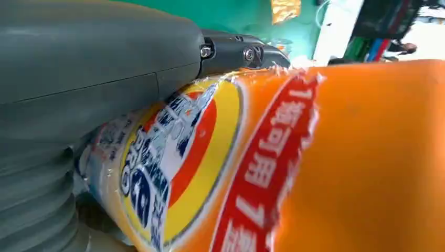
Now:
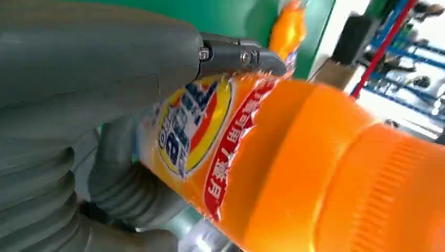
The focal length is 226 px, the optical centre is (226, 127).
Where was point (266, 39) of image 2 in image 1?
hidden
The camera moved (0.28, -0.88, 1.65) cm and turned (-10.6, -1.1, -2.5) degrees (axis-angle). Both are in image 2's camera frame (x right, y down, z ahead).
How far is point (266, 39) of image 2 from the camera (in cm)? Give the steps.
Same point in image 1: hidden, so can't triangulate
Depth ≈ 47.2 cm
